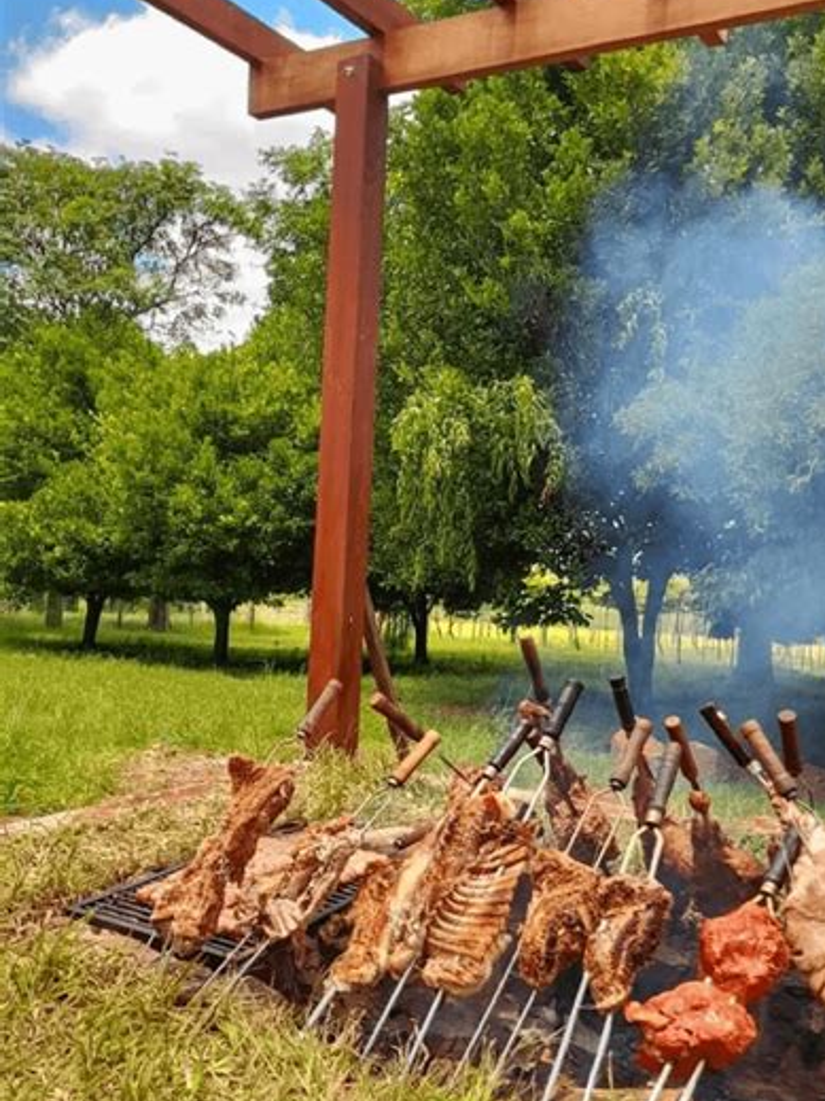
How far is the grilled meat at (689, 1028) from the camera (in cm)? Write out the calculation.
Edges: (638, 1056), (754, 1017)
Physical size: about 17.4 cm
Size in pixels = sqrt((754 - 638)^2 + (1056 - 1017)^2) = 122 px
Focal length: about 1170 px
Distance from the camera = focal length * physical size / size in pixels = 1170 * 17.4 / 122 = 166.9 cm
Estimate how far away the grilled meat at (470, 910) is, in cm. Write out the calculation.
Edges: (509, 802), (444, 994)
Physical size: about 31.8 cm
Size in pixels = sqrt((509 - 444)^2 + (994 - 802)^2) = 203 px
Distance from the camera = focal length * physical size / size in pixels = 1170 * 31.8 / 203 = 183.3 cm
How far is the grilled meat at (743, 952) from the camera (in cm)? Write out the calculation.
Edges: (750, 899), (749, 1005)
Physical size: about 16.2 cm
Size in pixels = sqrt((750 - 749)^2 + (1005 - 899)^2) = 106 px
Distance from the camera = focal length * physical size / size in pixels = 1170 * 16.2 / 106 = 178.8 cm
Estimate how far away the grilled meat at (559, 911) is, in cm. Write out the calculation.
Edges: (563, 852), (538, 991)
Physical size: about 21.8 cm
Size in pixels = sqrt((563 - 538)^2 + (991 - 852)^2) = 141 px
Distance from the camera = focal length * physical size / size in pixels = 1170 * 21.8 / 141 = 180.9 cm
